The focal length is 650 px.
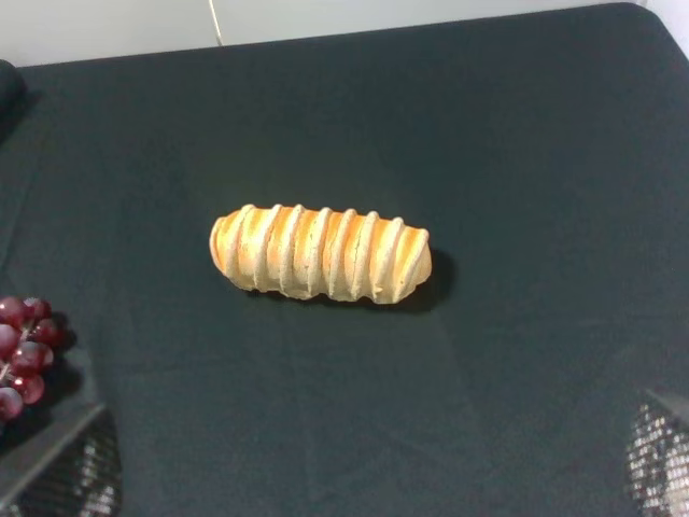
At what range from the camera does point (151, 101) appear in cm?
61.1

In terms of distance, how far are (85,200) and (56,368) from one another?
0.522 ft

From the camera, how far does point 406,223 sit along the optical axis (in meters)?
0.486

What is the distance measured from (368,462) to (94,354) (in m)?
0.194

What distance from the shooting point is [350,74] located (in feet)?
2.033

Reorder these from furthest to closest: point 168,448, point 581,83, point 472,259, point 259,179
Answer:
point 581,83, point 259,179, point 472,259, point 168,448

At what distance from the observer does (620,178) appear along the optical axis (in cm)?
50.3

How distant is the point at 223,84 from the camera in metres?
0.622

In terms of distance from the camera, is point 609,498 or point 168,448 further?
point 168,448

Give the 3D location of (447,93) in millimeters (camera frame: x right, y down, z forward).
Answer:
(96, -154, 590)

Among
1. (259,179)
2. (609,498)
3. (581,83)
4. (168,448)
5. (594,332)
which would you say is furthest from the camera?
(581,83)

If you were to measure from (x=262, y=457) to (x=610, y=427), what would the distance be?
0.199 metres

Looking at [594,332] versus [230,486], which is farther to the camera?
[594,332]

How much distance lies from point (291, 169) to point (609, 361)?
28.2 cm

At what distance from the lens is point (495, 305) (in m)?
0.431

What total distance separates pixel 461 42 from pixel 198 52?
264mm

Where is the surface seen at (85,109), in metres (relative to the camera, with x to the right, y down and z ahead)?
(-0.238, -0.143, 0.609)

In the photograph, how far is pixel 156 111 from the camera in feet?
1.968

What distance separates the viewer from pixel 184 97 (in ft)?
2.010

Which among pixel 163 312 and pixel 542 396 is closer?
pixel 542 396

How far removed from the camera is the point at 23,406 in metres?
0.396

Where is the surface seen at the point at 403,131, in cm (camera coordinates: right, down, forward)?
(5.3, -11.2, 55.8)

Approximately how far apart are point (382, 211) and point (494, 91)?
0.183 metres
